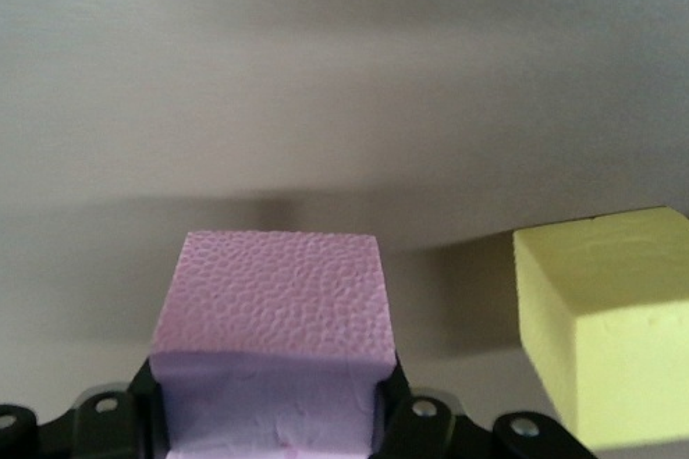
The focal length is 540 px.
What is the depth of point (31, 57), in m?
0.191
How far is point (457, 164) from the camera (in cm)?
20.8
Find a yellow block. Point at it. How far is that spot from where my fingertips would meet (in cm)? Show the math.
Where the fingertips would meet: pixel (276, 375), depth ≈ 16.4 cm
Yellow block: pixel (635, 310), depth ≈ 16.5 cm
Ahead = object depth - fingertip depth = 16.5 - 16.4 = 0.1 cm
Right of the fingertips ≈ 11.1 cm
Down from the fingertips ≈ -1.9 cm
Total distance = √(ahead² + right² + down²) = √(0.1² + 11.1² + (-1.9)²) = 11.3 cm
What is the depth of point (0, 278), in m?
0.226
